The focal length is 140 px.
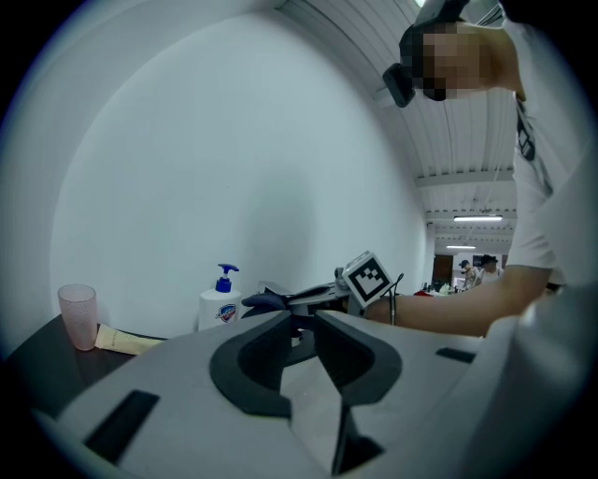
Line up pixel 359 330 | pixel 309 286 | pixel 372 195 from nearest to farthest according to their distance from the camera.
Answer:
1. pixel 359 330
2. pixel 309 286
3. pixel 372 195

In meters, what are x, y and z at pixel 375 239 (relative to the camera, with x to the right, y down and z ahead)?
(0.461, 0.002, 0.809)

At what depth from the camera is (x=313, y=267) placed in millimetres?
491

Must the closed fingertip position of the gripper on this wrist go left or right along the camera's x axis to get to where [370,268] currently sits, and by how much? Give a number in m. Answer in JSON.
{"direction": "right", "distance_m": 0.102}

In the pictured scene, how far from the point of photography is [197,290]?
0.895ft

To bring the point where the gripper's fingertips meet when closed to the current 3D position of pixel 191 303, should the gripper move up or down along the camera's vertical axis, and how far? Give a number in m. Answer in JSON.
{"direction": "down", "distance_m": 0.094}

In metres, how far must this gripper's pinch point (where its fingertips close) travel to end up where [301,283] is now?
0.362

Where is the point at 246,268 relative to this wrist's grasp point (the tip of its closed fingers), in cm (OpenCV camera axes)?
(-14.8, 2.0, 23.8)

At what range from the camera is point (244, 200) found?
0.339m

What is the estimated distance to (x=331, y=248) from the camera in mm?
548

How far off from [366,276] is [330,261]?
34.6cm

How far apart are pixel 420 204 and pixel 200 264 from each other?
142.78 inches

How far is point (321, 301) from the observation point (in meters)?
0.223

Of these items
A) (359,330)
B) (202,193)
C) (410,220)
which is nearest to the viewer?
(359,330)

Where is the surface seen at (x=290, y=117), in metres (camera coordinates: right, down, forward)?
(-0.036, -0.438, 0.410)

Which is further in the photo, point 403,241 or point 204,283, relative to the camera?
point 403,241

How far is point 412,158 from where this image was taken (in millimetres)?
1789

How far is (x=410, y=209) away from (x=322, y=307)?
2032 mm

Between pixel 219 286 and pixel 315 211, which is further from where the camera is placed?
pixel 315 211

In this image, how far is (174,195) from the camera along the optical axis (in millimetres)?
238

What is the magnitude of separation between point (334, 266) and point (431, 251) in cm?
453.0

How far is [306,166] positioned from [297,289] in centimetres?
42.4

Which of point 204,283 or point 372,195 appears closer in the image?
point 204,283

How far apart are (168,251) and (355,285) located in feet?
1.214

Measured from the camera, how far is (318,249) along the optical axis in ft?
1.652

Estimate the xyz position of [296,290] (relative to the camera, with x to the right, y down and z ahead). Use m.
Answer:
(-0.012, 0.168, 0.449)

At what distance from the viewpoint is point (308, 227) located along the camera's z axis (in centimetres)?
47.3
